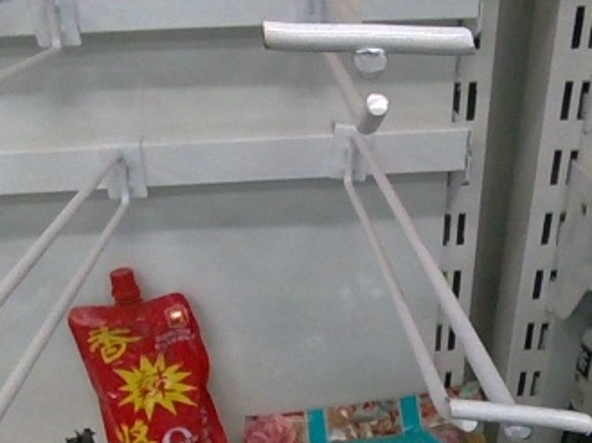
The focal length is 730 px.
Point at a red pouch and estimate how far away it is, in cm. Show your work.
Pixel: (143, 350)
Opposite edges: (96, 390), (206, 354)
Span in the image = √((206 - 96)² + (390 - 354)²) = 116 px
True span ≈ 8.8 cm
Depth = focal length × true span / span in the image = 730 × 8.8 / 116 = 55.4 cm
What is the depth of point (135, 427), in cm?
56.2
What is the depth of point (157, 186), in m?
0.465
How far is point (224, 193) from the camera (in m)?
0.504
